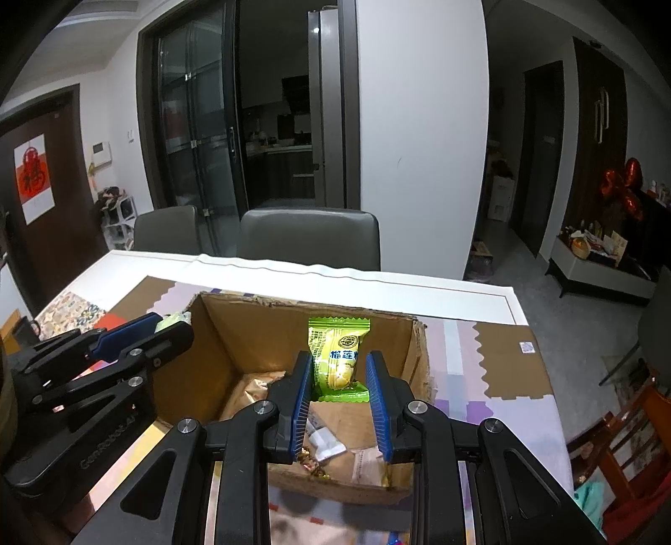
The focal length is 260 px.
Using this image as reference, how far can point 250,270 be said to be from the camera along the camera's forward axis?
0.59 m

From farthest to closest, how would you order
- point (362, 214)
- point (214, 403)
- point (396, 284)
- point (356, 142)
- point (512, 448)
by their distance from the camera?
point (356, 142) → point (362, 214) → point (396, 284) → point (214, 403) → point (512, 448)

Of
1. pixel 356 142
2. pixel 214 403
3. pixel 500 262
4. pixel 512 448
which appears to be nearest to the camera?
pixel 512 448

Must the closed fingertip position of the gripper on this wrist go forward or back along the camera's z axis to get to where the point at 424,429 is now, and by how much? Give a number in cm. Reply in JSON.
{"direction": "back", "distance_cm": 6.5}

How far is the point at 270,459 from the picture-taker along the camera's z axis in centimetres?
6.2

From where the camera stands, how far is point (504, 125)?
95.75 inches

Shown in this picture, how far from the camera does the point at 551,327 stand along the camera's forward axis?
4.317ft

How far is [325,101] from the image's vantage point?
1123mm

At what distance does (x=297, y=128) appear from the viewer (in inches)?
120.69

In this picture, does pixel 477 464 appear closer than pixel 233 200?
Yes

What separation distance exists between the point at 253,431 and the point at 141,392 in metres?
0.06

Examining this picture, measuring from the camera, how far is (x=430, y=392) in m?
0.16

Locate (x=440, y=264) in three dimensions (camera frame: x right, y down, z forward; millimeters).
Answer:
(550, -132, 1325)

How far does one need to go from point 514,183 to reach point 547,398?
3228 mm

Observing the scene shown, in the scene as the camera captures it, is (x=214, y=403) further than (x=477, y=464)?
Yes

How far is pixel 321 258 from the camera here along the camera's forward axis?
0.61m

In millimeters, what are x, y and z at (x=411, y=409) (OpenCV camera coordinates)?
(23, 38, 73)

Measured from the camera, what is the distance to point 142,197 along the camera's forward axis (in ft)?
4.96

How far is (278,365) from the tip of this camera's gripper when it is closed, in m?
0.20

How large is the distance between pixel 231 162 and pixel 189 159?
40.5cm

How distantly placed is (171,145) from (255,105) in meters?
2.09

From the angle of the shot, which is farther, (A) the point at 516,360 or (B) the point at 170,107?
(B) the point at 170,107

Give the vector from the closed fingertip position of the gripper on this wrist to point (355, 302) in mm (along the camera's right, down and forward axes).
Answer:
(28, -10, 354)

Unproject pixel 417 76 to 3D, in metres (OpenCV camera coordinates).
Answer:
(0.340, -0.922, 0.807)

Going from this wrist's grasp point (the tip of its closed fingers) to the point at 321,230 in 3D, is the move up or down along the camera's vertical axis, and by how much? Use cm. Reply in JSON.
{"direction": "up", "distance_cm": 17.5}

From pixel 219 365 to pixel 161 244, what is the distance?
29.01 inches

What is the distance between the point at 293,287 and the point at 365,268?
171mm
